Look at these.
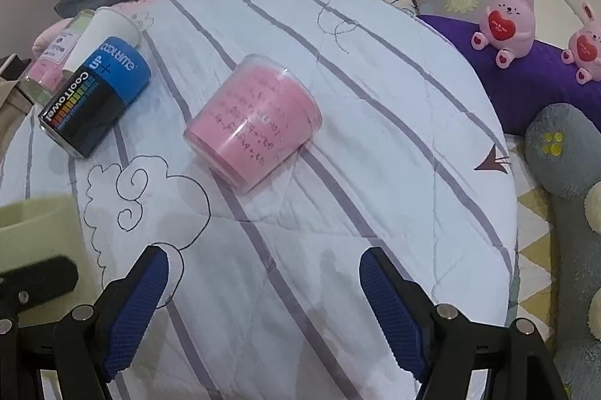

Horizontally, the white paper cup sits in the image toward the left.
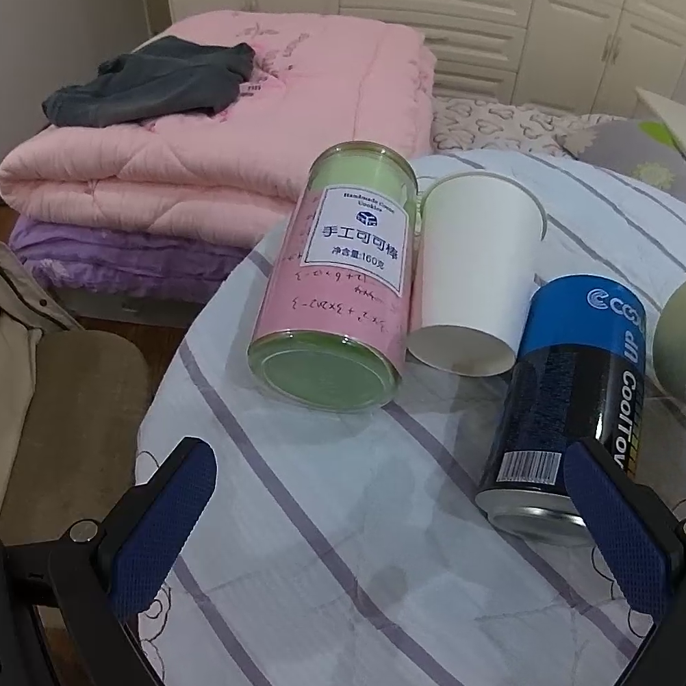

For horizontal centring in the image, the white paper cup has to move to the left.
